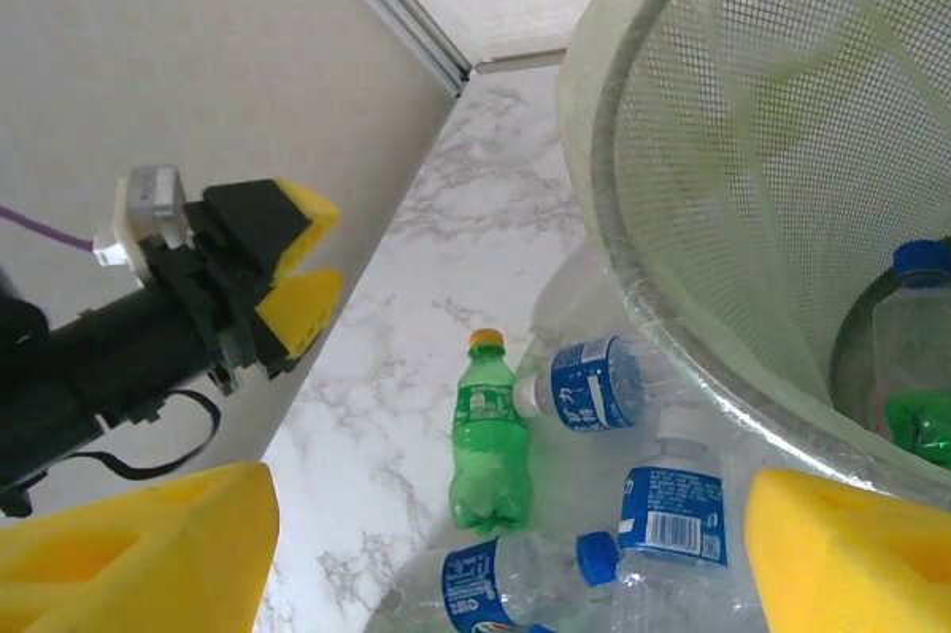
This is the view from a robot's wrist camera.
Which vertical direction in the frame gets the blue-capped bottle at x=513, y=581 over to the green bottle at x=492, y=486?
A. up
B. down
A. up
Choose right or left: where are the gripper jaws relative to the green bottle at x=492, y=486 in the photo?
A. right
B. left
A. right
